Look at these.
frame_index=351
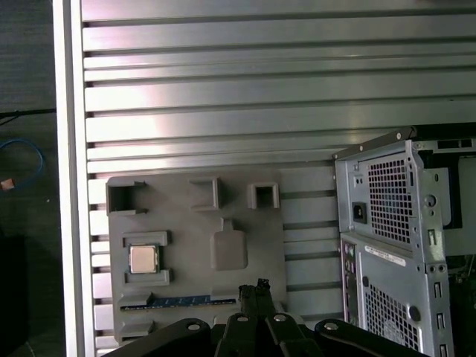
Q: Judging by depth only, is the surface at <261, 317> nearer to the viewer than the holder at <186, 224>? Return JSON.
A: {"estimate": true}
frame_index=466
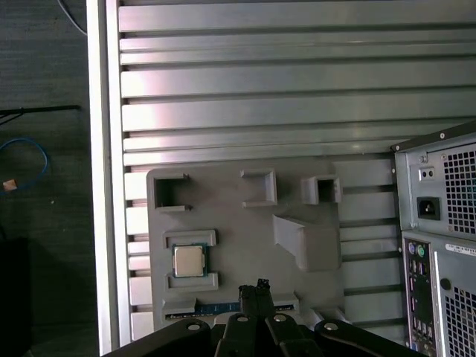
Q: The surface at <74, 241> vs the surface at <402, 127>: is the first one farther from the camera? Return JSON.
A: {"estimate": true}
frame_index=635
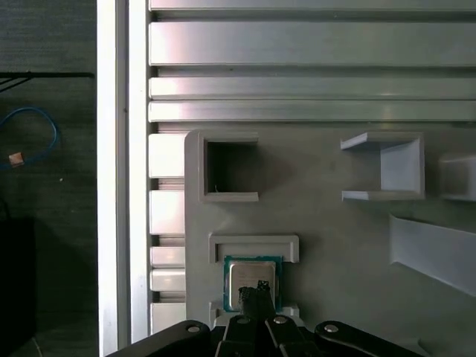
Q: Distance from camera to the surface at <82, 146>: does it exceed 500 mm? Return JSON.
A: {"estimate": true}
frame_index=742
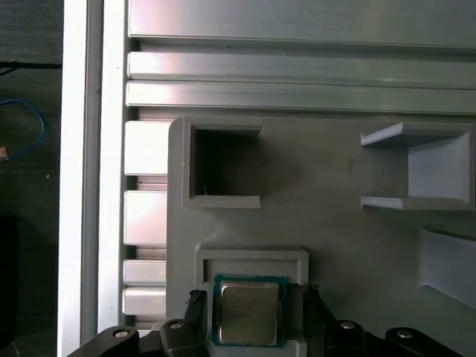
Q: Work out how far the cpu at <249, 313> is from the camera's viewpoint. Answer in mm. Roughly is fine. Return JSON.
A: {"estimate_mm": 148}
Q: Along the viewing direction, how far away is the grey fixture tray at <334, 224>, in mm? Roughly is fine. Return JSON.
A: {"estimate_mm": 164}
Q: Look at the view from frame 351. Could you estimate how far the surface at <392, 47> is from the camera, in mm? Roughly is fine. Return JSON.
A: {"estimate_mm": 396}
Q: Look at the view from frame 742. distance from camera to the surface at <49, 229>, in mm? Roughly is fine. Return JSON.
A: {"estimate_mm": 999}
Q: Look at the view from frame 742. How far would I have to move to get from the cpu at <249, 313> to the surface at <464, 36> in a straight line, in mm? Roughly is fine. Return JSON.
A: {"estimate_mm": 201}
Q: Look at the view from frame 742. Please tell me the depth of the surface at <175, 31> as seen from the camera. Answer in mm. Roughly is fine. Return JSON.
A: {"estimate_mm": 168}
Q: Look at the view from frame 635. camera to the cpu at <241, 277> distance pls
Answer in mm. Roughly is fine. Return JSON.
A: {"estimate_mm": 187}
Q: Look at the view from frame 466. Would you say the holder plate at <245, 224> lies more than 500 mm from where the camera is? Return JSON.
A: {"estimate": false}
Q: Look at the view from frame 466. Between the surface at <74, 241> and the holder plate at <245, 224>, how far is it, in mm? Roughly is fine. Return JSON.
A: {"estimate_mm": 1062}
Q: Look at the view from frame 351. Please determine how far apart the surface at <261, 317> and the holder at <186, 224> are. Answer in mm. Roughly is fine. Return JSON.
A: {"estimate_mm": 262}
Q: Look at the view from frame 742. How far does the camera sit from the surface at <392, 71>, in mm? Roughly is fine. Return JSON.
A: {"estimate_mm": 172}
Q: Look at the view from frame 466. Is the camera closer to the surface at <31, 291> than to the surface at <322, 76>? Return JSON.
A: {"estimate": false}
